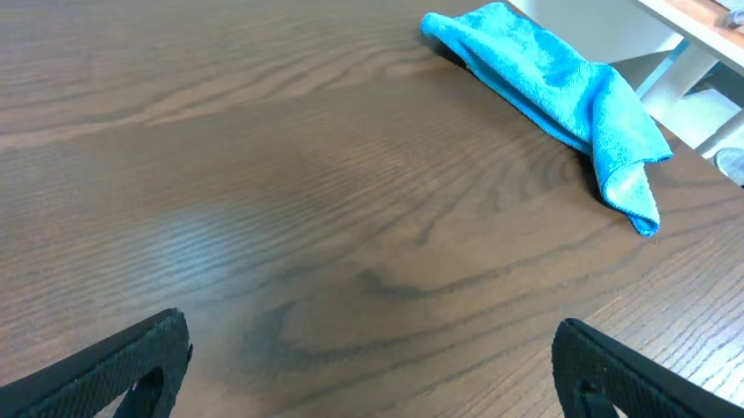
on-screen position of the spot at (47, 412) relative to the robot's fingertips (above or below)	below
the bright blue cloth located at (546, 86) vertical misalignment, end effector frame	up: 2.7 centimeters
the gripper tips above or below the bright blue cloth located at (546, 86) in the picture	below
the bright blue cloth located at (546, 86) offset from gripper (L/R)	right: 17.1 centimeters
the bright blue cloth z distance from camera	36.4 centimeters
